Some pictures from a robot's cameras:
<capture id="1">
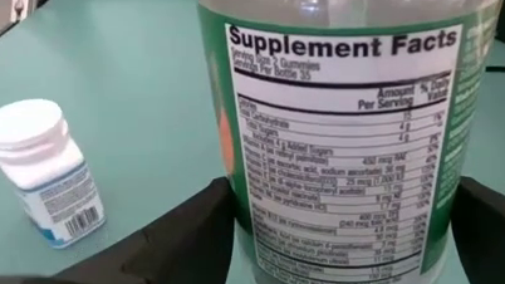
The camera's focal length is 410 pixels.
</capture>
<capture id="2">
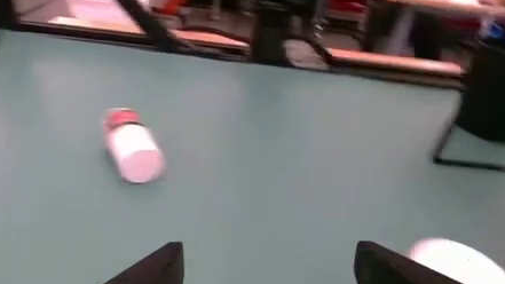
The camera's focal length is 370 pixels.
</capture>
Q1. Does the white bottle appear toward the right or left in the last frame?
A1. left

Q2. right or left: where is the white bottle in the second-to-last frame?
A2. left

